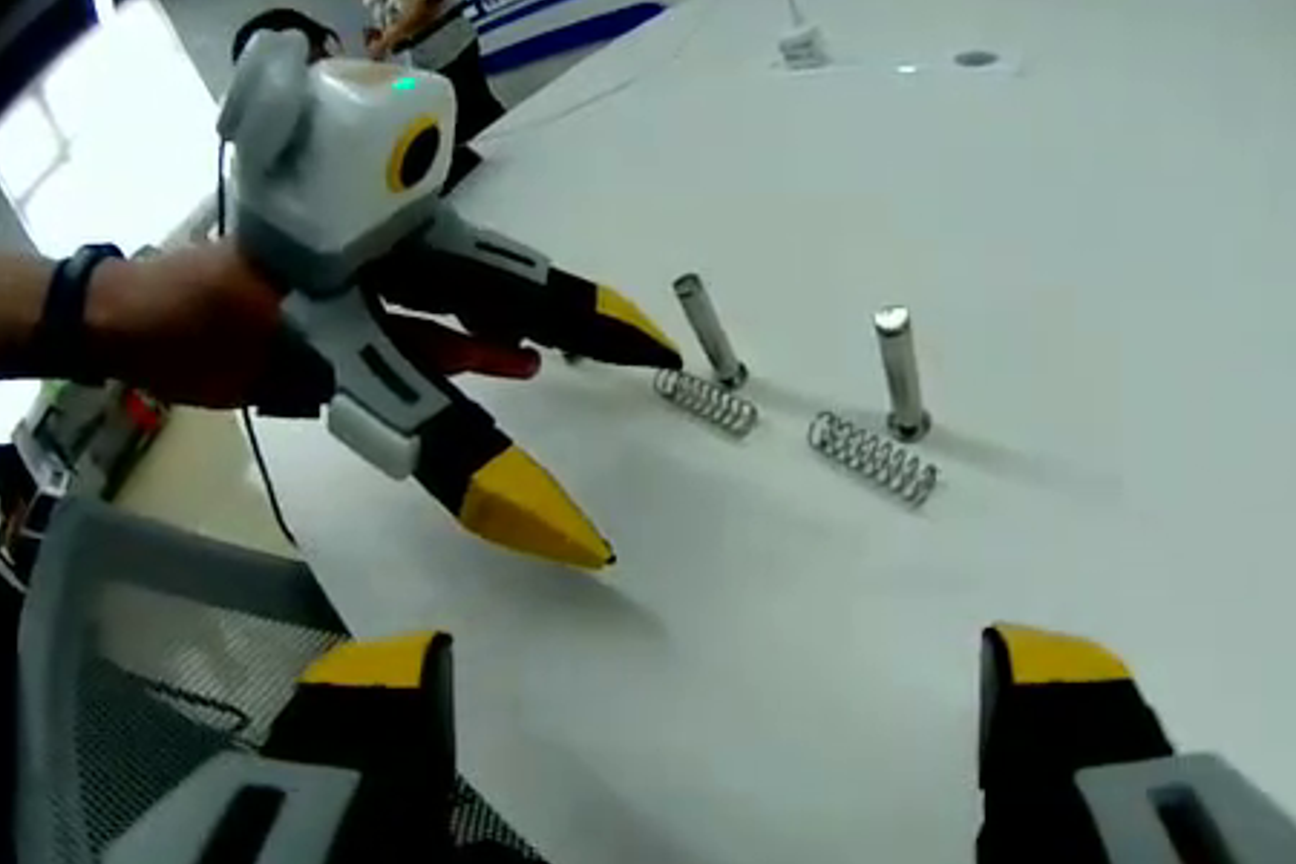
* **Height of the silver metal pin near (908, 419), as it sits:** 5.7 centimetres
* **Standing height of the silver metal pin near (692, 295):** 5.8 centimetres
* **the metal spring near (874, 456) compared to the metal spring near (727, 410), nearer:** The metal spring near (874, 456)
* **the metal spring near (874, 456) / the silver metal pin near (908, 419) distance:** 1.9 centimetres
